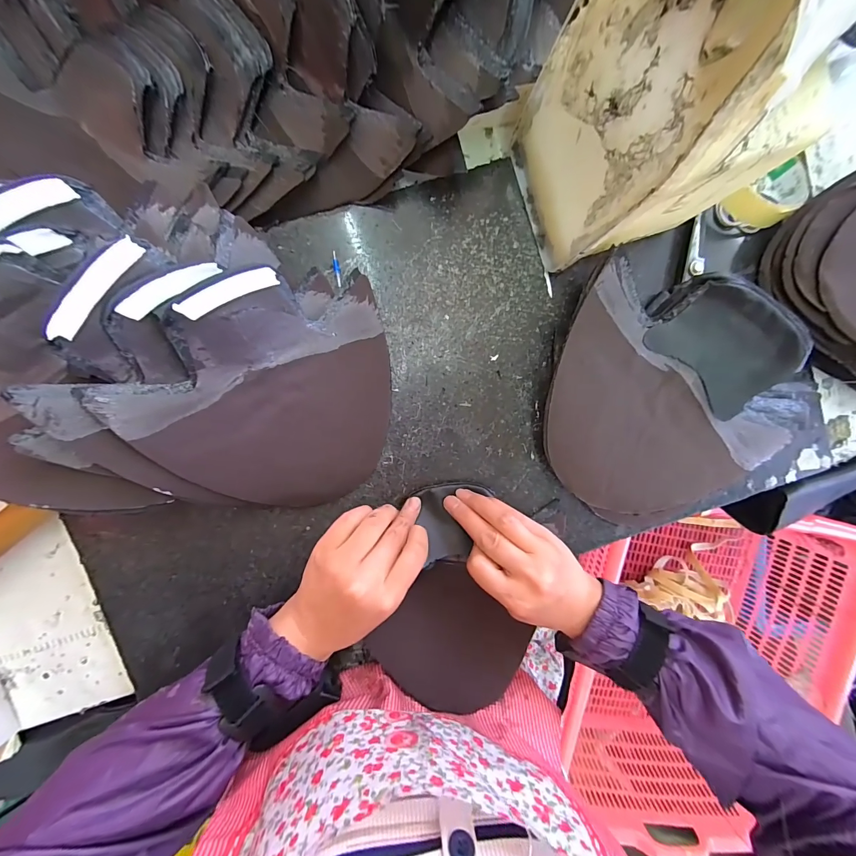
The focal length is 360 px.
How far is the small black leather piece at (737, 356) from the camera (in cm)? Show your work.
Edge pixels: (676, 285), (774, 386)
Real span ≈ 10.0 cm
Apparent span = √((774 - 676)² + (386 - 285)²) = 141 px
Depth = focal length · real span / apparent span = 360 · 10.0 / 141 = 25.5 cm
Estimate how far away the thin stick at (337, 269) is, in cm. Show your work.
Edge pixels: (334, 251), (340, 287)
Real span ≈ 2.9 cm
Apparent span = √((340 - 334)² + (287 - 251)²) = 36 px
Depth = focal length · real span / apparent span = 360 · 2.9 / 36 = 29.0 cm
